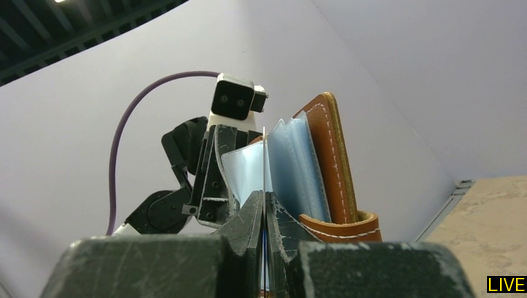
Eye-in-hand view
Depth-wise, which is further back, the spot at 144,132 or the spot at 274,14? The spot at 274,14.
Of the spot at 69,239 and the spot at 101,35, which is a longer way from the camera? The spot at 101,35.
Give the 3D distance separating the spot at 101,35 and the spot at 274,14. 1884mm.
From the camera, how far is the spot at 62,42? 2004mm.
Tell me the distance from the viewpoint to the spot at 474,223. 612mm.
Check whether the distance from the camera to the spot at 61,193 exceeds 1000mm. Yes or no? No.
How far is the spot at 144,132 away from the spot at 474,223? 802mm.
